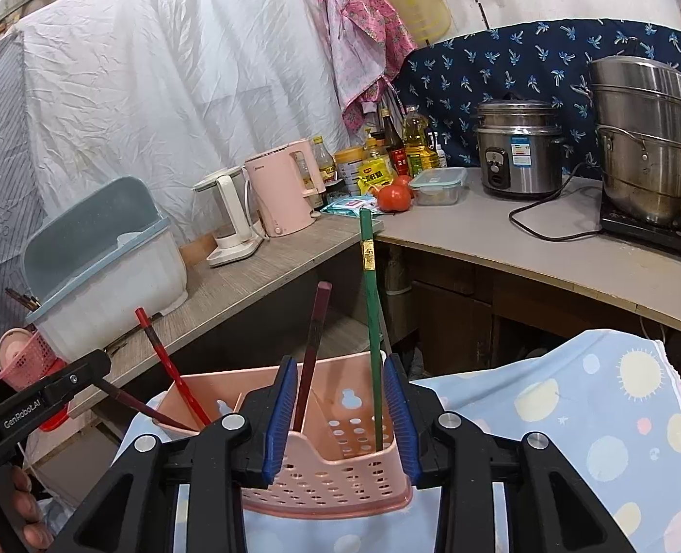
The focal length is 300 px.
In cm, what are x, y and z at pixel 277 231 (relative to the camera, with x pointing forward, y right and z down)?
(80.4, -17.2, -12.2)

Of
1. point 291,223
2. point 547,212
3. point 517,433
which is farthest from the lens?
point 291,223

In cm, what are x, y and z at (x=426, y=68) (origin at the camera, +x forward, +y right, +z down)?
(92.6, 32.8, -80.9)

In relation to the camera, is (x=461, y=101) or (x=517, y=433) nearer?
(x=517, y=433)

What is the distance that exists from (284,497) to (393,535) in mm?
102

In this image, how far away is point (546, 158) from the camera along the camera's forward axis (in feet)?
1.907

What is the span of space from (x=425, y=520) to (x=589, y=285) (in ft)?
1.304

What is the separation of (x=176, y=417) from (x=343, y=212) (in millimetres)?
699

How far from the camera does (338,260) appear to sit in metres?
0.889

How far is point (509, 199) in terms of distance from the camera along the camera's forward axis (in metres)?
0.703

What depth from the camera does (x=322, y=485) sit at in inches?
7.36

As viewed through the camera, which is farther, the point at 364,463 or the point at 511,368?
the point at 511,368

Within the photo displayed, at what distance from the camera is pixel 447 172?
798 millimetres

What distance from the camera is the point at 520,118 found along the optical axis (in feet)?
1.833

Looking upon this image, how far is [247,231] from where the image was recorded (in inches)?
28.05

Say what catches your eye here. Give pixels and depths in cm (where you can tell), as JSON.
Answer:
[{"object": "basket", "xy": [329, 469], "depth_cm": 17.6}, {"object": "dark chopstick", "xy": [144, 409], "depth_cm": 17.4}, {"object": "green chopstick", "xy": [371, 334], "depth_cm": 19.9}, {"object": "maroon chopstick", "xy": [312, 353]}]

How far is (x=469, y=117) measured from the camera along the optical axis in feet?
3.073

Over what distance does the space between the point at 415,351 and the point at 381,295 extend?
32.5 cm
